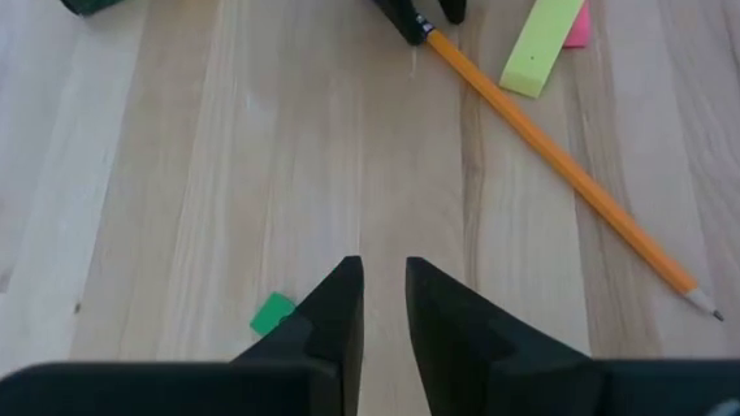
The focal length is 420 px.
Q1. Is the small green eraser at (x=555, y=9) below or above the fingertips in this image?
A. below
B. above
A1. B

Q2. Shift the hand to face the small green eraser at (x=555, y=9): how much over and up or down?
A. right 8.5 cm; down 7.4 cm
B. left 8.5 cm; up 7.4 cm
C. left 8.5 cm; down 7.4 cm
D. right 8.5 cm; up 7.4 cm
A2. D

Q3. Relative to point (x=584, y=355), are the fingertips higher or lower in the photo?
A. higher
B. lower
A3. A

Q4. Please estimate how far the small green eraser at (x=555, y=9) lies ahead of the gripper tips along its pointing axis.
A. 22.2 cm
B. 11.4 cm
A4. B

